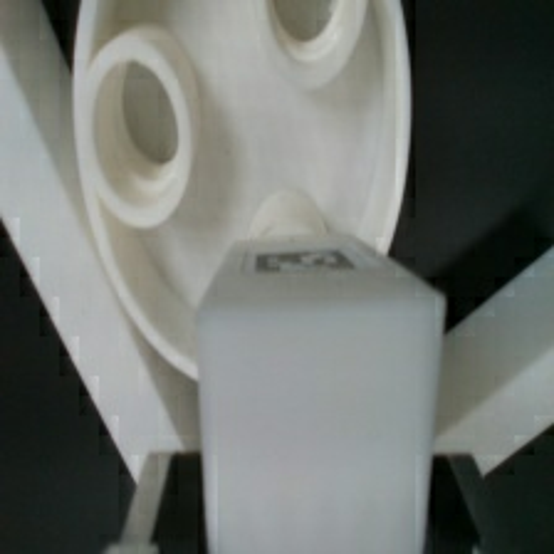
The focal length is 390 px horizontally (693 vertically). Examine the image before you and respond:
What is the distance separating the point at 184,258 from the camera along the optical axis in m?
0.150

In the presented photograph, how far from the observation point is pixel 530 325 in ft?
0.502

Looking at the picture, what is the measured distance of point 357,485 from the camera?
0.067 meters

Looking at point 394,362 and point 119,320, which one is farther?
point 119,320

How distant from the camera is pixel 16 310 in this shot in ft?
0.518

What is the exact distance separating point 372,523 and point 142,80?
112 millimetres

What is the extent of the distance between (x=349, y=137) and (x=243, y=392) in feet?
0.311

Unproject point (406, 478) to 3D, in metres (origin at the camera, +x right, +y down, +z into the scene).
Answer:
(0.022, 0.020, 0.068)

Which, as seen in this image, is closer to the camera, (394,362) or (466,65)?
(394,362)

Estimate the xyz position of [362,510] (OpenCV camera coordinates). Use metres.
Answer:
(0.014, 0.023, 0.068)

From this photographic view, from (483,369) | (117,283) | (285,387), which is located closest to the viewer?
(285,387)

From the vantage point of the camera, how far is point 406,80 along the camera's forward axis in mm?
120

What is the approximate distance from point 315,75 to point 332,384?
0.070 metres

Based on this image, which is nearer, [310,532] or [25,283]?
[310,532]

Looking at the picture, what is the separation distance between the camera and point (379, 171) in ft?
0.475

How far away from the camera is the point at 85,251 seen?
12.3 centimetres

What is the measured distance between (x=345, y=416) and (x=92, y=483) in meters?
0.157

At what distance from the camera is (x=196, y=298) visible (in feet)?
0.507

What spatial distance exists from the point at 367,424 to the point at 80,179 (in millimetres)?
104

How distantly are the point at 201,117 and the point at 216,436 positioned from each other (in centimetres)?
8.8

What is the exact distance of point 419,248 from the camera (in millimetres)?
163

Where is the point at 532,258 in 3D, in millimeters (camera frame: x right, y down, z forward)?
(107, -3, 167)

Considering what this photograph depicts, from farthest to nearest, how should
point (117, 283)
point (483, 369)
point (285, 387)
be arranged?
point (483, 369), point (117, 283), point (285, 387)
